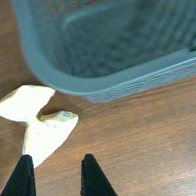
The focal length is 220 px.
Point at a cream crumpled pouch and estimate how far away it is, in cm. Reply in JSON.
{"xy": [35, 119], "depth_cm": 42.8}
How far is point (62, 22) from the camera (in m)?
0.517
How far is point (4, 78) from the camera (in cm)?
53.2
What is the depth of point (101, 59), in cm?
48.9
